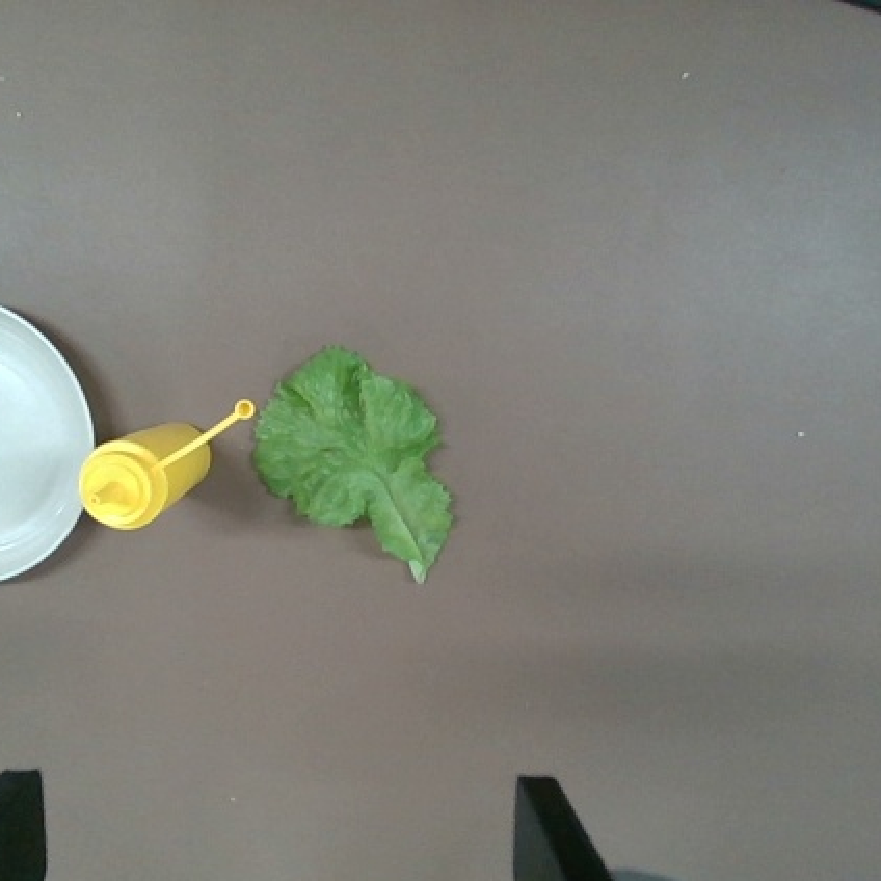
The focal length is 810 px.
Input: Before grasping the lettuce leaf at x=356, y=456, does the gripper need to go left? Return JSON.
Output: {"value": false}
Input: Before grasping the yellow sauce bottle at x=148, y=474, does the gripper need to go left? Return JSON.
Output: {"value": true}
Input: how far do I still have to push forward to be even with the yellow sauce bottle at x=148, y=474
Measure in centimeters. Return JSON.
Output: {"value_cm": 25.7}
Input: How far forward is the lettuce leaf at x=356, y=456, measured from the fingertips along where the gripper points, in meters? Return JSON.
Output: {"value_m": 0.390}
